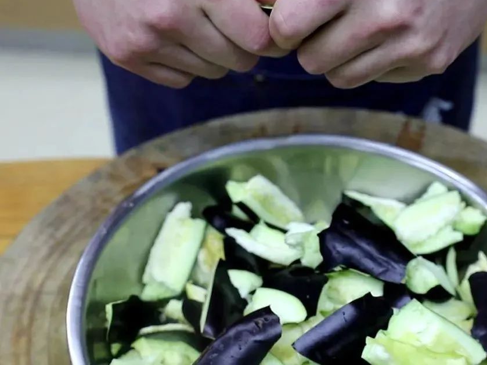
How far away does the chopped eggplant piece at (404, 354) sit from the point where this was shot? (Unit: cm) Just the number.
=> 67.4
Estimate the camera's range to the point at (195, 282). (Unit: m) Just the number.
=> 0.777
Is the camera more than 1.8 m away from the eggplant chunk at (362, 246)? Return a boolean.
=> False
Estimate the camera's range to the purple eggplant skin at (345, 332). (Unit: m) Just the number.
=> 0.682
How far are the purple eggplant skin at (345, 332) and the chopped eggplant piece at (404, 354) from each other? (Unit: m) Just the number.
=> 0.040
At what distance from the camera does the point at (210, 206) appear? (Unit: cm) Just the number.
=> 80.8
